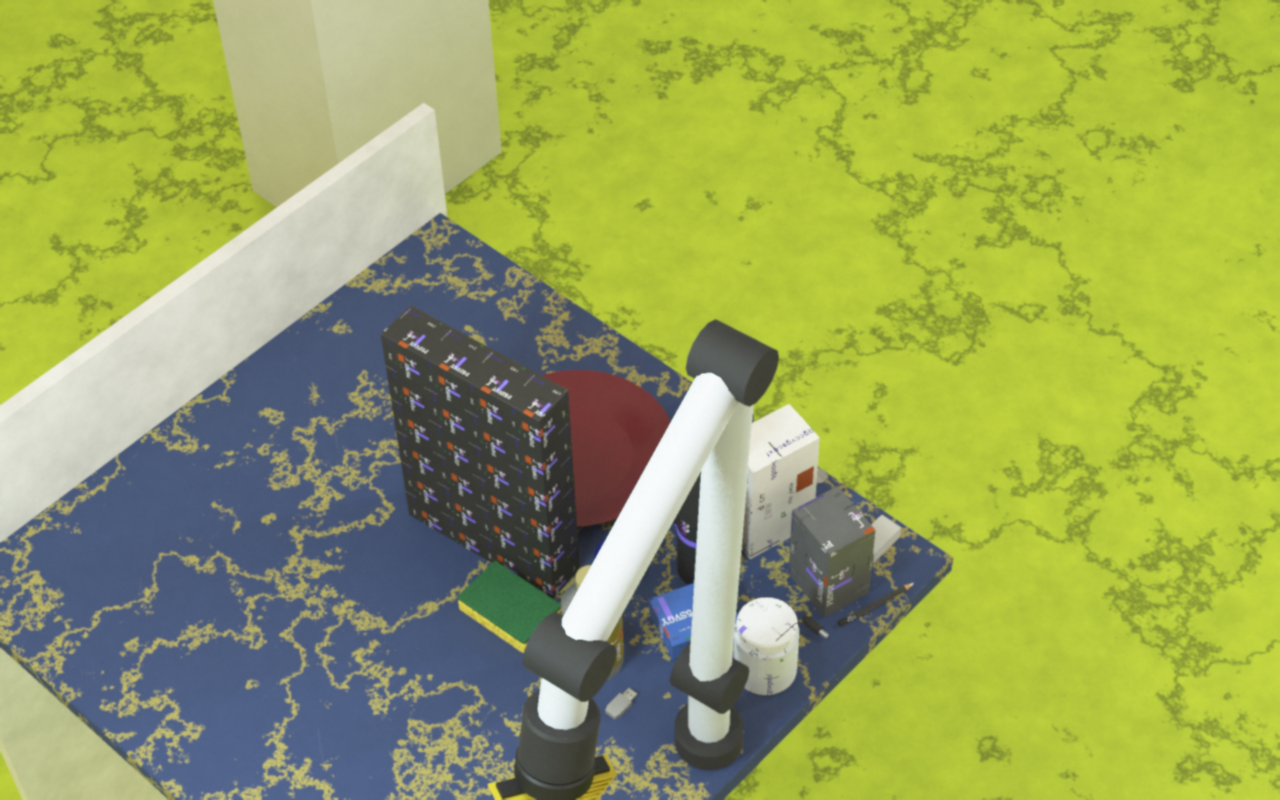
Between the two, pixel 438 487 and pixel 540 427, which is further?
pixel 438 487

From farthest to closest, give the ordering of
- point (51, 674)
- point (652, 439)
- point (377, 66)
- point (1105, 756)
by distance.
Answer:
point (377, 66), point (1105, 756), point (652, 439), point (51, 674)

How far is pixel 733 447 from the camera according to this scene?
2057 mm

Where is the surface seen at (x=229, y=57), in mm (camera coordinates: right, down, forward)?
(-713, -595, 3905)

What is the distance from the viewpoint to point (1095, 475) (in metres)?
3.709

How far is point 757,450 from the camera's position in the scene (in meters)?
2.502

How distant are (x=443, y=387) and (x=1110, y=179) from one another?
209.2cm

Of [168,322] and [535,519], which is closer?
[535,519]

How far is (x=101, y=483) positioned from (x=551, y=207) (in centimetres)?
158.0

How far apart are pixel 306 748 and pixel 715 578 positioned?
0.549 meters

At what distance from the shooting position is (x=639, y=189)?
415.7cm

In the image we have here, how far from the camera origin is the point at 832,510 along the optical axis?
249.8 centimetres

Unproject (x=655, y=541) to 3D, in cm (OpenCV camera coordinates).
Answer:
(1.4, 12.5, 198.9)

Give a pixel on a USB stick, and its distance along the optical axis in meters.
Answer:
[620,704], 2.476 meters

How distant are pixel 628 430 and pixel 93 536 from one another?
64.7cm

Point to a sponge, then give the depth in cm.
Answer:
(506,604), 254.3 cm

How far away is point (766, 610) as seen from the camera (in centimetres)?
244.4

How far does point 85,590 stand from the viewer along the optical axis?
8.518ft

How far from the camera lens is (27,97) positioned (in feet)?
14.263
